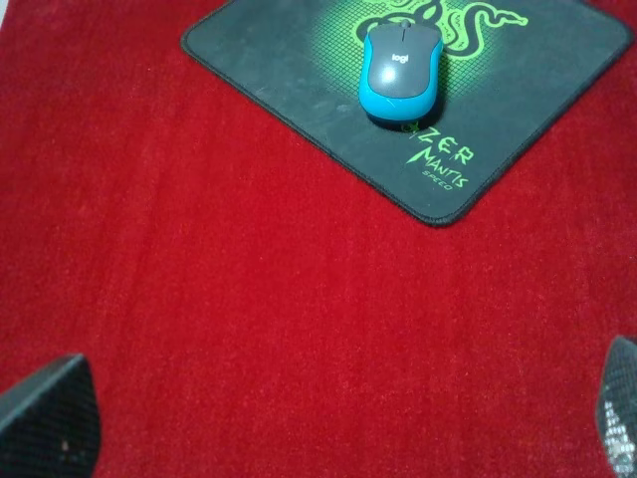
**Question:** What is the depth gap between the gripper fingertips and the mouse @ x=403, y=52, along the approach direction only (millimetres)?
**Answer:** 339 millimetres.

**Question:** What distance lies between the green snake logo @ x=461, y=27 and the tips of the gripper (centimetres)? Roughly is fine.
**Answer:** It measures 43 centimetres.

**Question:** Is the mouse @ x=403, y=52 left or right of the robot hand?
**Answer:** I'd say right.

